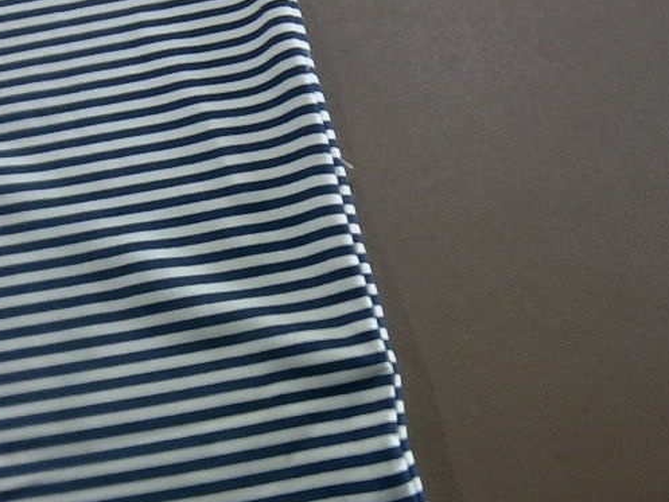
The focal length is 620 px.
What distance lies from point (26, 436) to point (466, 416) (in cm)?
11.9

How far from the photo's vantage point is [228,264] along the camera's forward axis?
0.595 feet

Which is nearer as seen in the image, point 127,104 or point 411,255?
point 411,255

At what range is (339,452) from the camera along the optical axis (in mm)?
162

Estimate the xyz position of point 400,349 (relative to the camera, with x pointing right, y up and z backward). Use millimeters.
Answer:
(18, -27, -171)

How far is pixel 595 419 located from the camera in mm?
160

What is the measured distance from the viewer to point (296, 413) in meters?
0.167

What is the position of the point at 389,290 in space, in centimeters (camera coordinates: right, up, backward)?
(1.6, -1.1, -17.6)

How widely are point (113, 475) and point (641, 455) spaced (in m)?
0.138

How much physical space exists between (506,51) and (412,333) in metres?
0.094

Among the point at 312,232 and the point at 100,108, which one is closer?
the point at 312,232

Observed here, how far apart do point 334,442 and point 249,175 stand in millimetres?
81

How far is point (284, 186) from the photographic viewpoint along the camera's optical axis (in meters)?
0.185

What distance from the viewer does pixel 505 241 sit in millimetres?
177

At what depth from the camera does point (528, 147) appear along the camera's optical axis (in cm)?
18.4

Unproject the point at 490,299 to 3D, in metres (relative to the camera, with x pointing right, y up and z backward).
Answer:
(0.044, -0.014, -0.172)

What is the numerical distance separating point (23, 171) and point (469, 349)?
0.472ft

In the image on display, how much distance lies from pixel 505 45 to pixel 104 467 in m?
0.170

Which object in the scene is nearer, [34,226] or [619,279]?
[619,279]

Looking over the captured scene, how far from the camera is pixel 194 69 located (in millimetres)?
200

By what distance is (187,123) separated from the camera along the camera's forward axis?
0.195m
